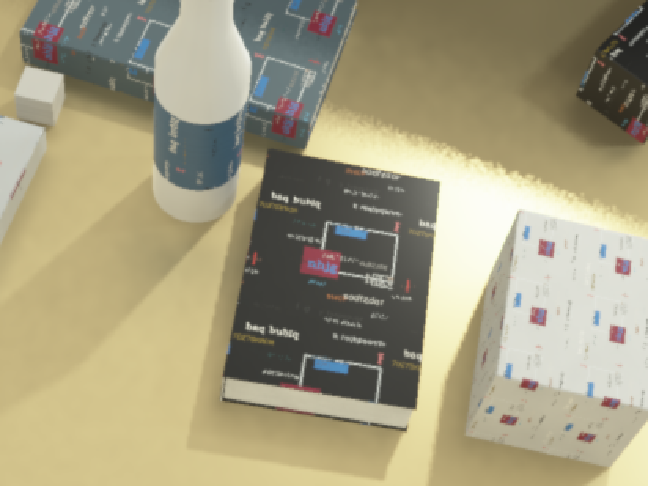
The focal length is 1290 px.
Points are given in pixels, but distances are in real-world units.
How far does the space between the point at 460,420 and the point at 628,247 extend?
0.163 meters

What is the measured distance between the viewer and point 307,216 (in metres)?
0.898

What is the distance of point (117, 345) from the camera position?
0.867 m

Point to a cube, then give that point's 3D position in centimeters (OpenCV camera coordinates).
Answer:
(40, 96), at (-19.9, -10.3, 93.4)

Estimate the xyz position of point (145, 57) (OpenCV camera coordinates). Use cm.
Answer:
(-12.9, -13.5, 95.7)

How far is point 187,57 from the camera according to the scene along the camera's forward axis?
0.793m

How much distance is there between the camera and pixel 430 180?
927 millimetres

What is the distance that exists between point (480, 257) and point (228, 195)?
7.38 inches

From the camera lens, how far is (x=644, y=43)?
99.5 centimetres

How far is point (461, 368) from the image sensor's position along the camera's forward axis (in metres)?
0.888

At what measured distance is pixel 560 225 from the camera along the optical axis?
850 millimetres

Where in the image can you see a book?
(139, 0)

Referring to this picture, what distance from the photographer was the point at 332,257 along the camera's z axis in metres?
0.882

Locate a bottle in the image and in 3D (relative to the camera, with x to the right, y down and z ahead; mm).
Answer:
(200, 92), at (-75, -93, 805)

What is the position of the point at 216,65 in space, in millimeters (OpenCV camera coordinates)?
(-65, -108, 796)
